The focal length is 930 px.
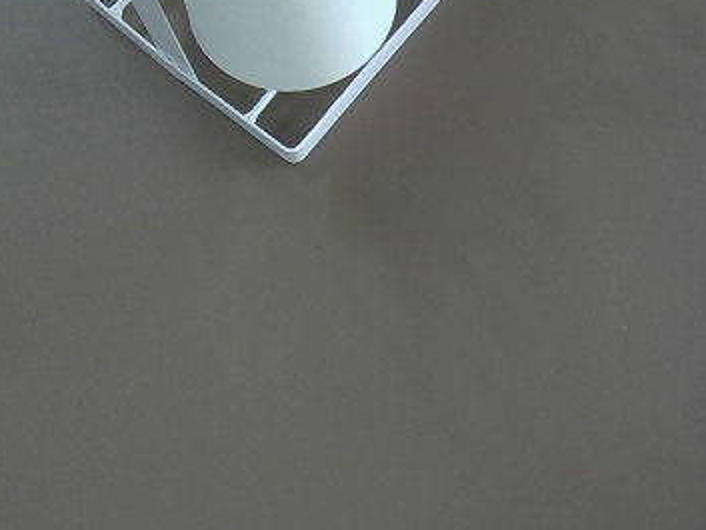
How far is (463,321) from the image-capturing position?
399 millimetres

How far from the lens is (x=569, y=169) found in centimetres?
41.2

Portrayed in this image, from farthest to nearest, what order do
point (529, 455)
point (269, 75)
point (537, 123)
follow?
point (537, 123)
point (529, 455)
point (269, 75)

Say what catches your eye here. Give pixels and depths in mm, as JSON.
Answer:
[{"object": "cup rack", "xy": [355, 95], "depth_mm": 422}]

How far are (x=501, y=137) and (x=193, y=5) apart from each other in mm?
158

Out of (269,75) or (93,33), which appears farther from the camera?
(93,33)

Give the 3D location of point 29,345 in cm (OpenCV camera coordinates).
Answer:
(-13.6, 3.4, 40.7)

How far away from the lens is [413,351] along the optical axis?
0.397m

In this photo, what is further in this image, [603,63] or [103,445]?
[603,63]

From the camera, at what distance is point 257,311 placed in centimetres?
40.5

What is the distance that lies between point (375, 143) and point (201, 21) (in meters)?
0.119

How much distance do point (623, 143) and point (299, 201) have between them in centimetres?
14.8

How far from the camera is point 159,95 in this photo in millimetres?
430

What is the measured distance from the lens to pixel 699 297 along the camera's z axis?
396mm

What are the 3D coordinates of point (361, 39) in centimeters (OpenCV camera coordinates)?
(0.3, -7.8, 32.5)

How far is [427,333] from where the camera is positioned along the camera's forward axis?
39.8 cm

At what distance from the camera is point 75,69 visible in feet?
1.428

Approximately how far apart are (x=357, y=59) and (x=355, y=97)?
3.62 inches
